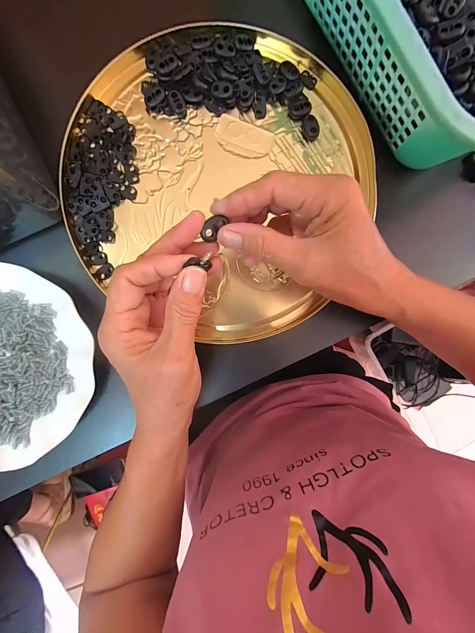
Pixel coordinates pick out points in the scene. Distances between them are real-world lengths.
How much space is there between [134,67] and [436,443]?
137.8cm

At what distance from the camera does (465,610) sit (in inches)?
5.37

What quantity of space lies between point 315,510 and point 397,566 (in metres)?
0.062

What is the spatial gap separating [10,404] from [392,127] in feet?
1.433

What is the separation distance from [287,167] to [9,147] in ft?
0.788

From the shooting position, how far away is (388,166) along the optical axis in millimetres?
305

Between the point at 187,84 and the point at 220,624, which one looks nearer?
the point at 220,624

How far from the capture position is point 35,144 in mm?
268

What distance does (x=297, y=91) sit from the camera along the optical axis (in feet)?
0.898

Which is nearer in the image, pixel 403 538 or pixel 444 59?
pixel 403 538

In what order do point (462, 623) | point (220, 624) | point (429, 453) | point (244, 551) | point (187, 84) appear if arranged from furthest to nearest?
point (187, 84) → point (429, 453) → point (244, 551) → point (220, 624) → point (462, 623)

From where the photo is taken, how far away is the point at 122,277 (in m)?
0.169

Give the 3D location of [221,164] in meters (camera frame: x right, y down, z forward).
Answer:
(-0.016, -0.152, 0.279)

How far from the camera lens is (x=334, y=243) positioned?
17.0cm

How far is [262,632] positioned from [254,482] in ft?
0.318

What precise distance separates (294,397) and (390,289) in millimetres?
227

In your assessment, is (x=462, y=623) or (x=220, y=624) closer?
(x=462, y=623)

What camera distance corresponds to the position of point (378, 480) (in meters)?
0.209

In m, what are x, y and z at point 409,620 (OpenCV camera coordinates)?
(0.085, 0.149, 0.137)

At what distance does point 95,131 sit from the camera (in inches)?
10.74

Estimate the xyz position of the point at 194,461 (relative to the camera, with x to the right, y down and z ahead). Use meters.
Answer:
(-0.060, 0.200, 0.387)

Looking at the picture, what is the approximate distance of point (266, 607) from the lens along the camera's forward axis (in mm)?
166

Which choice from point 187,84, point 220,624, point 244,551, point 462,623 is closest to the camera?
point 462,623
